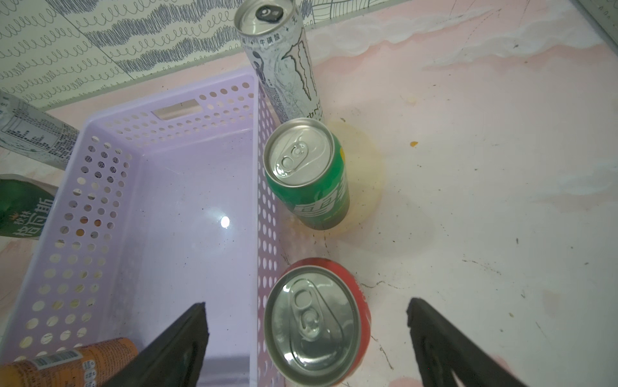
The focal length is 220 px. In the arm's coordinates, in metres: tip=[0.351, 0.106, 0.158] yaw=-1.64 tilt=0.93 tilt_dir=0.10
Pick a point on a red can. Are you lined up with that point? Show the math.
Red can: pixel (316, 312)
Where the gripper would land if it went straight down: (318, 310)
Gap right in the picture ≈ -0.001 m
Gap up in the picture ≈ -0.001 m
Picture right, in the arm's axes = (cos(yaw), sin(yaw)) = (cos(-1.64), sin(-1.64)) = (-0.069, -0.998)
Picture up, in the arm's axes = (-sin(yaw), cos(yaw)) = (0.998, -0.069)
Move = gap right × picture right + gap up × picture up = -0.001 × (-0.069, -0.998) + (-0.001) × (0.998, -0.069) = (-0.001, 0.001) m
New position = tip + move = (0.351, 0.106) + (-0.001, 0.001) = (0.350, 0.107) m
Distance to move = √((-0.001)² + 0.001²) = 0.001 m
Lined up (within 0.02 m)? 0.001 < 0.02, so yes
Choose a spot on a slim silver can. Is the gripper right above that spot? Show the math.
Slim silver can: pixel (267, 20)
Where the gripper would land if it went straight down: (318, 310)
Gap right in the picture ≈ -0.032 m
Gap up in the picture ≈ 0.194 m
Picture right, in the arm's axes = (cos(yaw), sin(yaw)) = (cos(-1.64), sin(-1.64)) = (-0.069, -0.998)
Picture up, in the arm's axes = (-sin(yaw), cos(yaw)) = (0.998, -0.069)
Move = gap right × picture right + gap up × picture up = -0.032 × (-0.069, -0.998) + 0.194 × (0.998, -0.069) = (0.196, 0.019) m
New position = tip + move = (0.351, 0.106) + (0.196, 0.019) = (0.547, 0.125) m
Distance to move = √(0.196² + 0.019²) = 0.197 m
Lined up (within 0.02 m)? 0.197 ≥ 0.02, so no
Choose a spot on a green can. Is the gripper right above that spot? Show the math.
Green can: pixel (303, 151)
Where the gripper would land if it went straight down: (318, 310)
Gap right in the picture ≈ -0.009 m
Gap up in the picture ≈ 0.097 m
Picture right, in the arm's axes = (cos(yaw), sin(yaw)) = (cos(-1.64), sin(-1.64)) = (-0.069, -0.998)
Picture up, in the arm's axes = (-sin(yaw), cos(yaw)) = (0.998, -0.069)
Move = gap right × picture right + gap up × picture up = -0.009 × (-0.069, -0.998) + 0.097 × (0.998, -0.069) = (0.097, 0.002) m
New position = tip + move = (0.351, 0.106) + (0.097, 0.002) = (0.448, 0.108) m
Distance to move = √(0.097² + 0.002²) = 0.097 m
Lined up (within 0.02 m)? 0.097 ≥ 0.02, so no
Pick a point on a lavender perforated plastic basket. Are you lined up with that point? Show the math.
Lavender perforated plastic basket: pixel (159, 235)
Where the gripper would land if it went straight down: (318, 310)
Gap right in the picture ≈ -0.239 m
Gap up in the picture ≈ 0.078 m
Picture right, in the arm's axes = (cos(yaw), sin(yaw)) = (cos(-1.64), sin(-1.64)) = (-0.069, -0.998)
Picture up, in the arm's axes = (-sin(yaw), cos(yaw)) = (0.998, -0.069)
Move = gap right × picture right + gap up × picture up = -0.239 × (-0.069, -0.998) + 0.078 × (0.998, -0.069) = (0.094, 0.233) m
New position = tip + move = (0.351, 0.106) + (0.094, 0.233) = (0.445, 0.339) m
Distance to move = √(0.094² + 0.233²) = 0.251 m
Lined up (within 0.02 m)? 0.251 ≥ 0.02, so no
